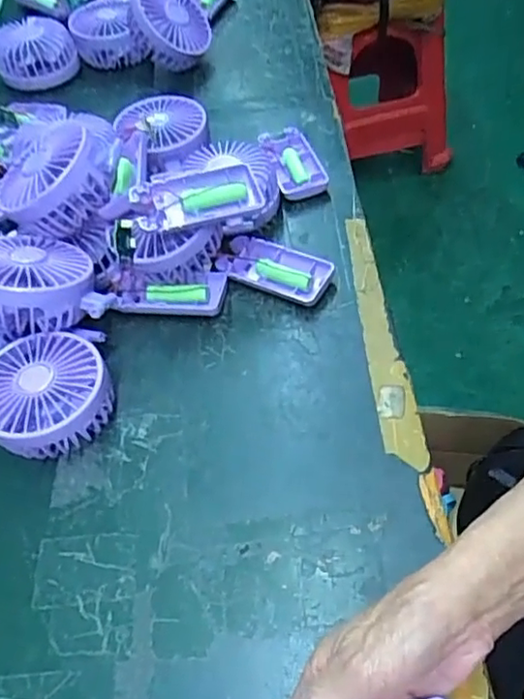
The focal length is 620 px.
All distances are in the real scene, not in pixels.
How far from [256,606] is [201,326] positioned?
0.755 feet

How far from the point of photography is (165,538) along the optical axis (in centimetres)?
39.6

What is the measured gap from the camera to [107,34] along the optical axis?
74.3 cm

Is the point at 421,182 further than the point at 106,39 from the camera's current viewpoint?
Yes

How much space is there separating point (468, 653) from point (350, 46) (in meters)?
1.53

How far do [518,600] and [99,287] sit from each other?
39.3 cm

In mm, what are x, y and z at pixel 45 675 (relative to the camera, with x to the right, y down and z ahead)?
(-123, 187, 354)

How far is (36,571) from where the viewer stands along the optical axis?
0.40 m

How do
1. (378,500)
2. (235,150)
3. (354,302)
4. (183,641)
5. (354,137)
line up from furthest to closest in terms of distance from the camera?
(354,137) > (235,150) > (354,302) > (378,500) > (183,641)

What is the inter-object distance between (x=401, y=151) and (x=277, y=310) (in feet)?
4.69

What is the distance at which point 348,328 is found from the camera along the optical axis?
0.48 metres

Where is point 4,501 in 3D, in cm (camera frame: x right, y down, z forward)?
(-17.3, 10.5, 43.3)

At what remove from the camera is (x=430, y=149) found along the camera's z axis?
178.8 centimetres

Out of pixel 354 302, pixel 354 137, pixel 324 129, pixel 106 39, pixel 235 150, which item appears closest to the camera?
pixel 354 302

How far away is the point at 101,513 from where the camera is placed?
0.41 m

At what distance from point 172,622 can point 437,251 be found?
60.27 inches

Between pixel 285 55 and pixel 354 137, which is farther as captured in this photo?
pixel 354 137

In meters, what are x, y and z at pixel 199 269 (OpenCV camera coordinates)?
(-0.050, -0.063, 0.520)

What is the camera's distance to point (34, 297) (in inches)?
17.23

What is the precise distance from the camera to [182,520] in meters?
0.40

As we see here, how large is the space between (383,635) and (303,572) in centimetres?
10.6

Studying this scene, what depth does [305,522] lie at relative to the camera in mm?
388

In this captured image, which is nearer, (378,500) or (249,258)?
(378,500)
